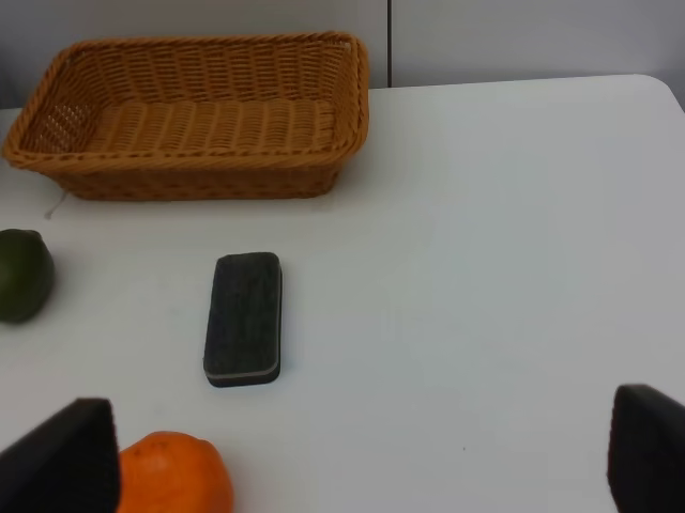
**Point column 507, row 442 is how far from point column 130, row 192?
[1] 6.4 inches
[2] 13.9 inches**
[2]

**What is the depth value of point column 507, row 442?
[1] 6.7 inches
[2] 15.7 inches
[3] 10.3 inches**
[2]

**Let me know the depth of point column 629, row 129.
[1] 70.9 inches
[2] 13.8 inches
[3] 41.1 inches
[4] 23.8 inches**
[4]

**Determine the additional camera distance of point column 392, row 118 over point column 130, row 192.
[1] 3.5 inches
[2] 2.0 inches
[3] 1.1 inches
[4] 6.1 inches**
[1]

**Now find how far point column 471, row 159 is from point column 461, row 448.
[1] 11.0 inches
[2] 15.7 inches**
[1]

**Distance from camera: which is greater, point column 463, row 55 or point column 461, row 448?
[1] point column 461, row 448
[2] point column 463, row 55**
[2]

